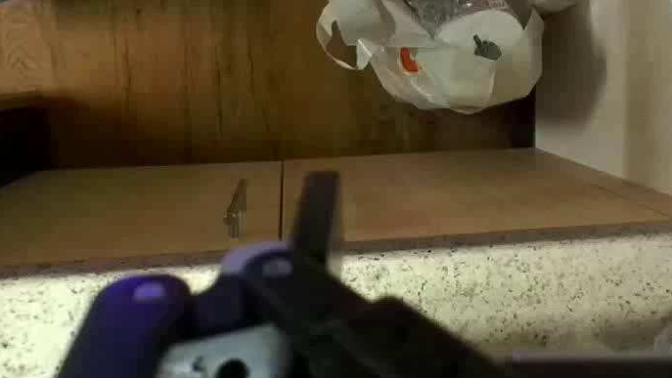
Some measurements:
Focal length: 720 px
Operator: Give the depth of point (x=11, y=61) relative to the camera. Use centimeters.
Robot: 134.0
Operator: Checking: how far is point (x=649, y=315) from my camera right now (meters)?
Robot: 0.577
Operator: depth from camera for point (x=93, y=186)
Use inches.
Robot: 42.1
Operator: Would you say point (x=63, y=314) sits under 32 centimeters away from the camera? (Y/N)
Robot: N
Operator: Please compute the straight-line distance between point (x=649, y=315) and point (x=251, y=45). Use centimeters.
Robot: 95.3
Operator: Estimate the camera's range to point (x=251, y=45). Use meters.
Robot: 1.349
